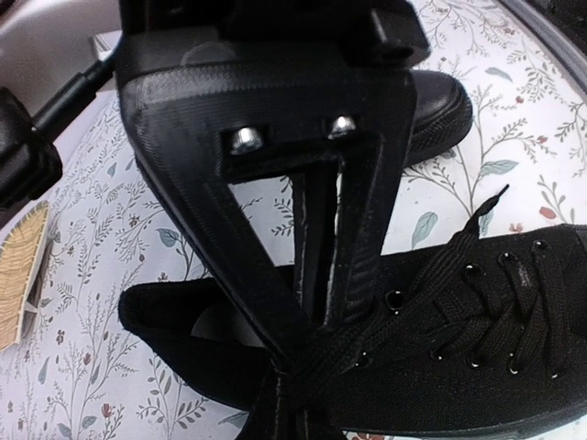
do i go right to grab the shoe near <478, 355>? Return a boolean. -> true
